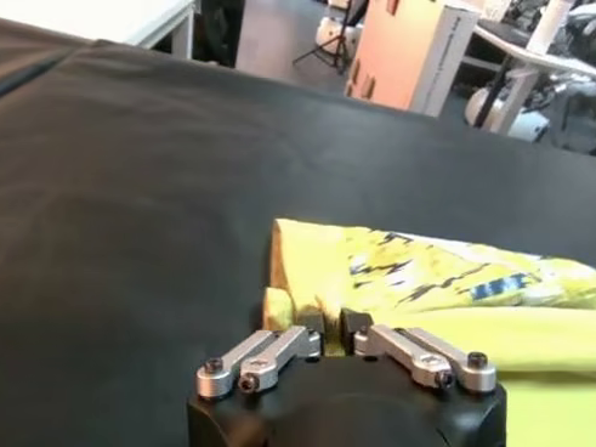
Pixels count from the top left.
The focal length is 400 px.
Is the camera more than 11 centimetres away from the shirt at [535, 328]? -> yes
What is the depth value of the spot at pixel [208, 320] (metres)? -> approximately 0.239 metres
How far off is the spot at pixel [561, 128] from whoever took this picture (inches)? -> approximately 135.0 inches
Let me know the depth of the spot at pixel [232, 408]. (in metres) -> approximately 0.145 metres
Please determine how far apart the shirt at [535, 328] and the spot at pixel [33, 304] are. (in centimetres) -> approximately 30.3 centimetres
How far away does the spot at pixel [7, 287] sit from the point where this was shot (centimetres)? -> approximately 22.8 centimetres
